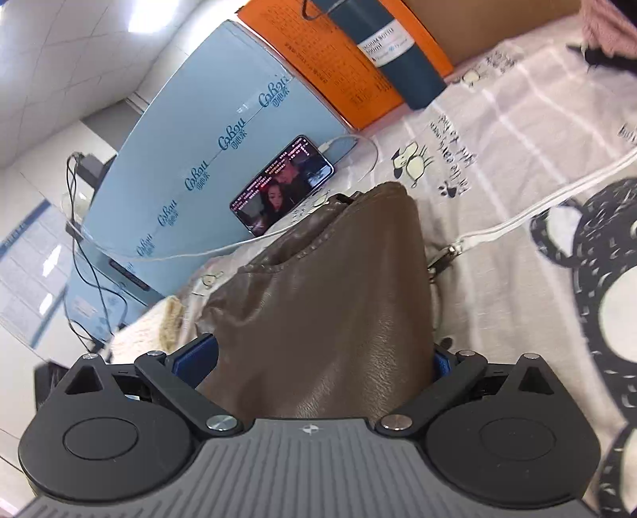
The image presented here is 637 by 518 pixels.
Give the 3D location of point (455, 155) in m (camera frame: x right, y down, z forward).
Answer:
(0.118, -0.094, 0.219)

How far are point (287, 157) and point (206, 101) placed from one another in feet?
0.48

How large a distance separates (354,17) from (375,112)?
17.0 centimetres

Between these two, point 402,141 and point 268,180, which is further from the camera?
point 268,180

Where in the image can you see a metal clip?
(450, 255)

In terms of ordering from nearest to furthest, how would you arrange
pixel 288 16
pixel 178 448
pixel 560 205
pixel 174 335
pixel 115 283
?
pixel 178 448, pixel 560 205, pixel 288 16, pixel 174 335, pixel 115 283

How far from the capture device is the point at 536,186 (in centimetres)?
14.5

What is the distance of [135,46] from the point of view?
2196 mm

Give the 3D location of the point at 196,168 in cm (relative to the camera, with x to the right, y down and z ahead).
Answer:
(-18.0, -14.8, 40.6)

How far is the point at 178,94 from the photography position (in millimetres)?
339

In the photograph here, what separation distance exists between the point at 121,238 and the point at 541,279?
0.59m

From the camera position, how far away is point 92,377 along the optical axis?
67 millimetres

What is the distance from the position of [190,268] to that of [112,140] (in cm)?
357.1

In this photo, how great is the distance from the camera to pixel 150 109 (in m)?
0.35

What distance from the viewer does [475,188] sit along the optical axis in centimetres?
18.5

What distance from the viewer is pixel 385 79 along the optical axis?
0.36m

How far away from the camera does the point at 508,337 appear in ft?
0.38

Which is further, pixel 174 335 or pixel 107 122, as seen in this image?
pixel 107 122
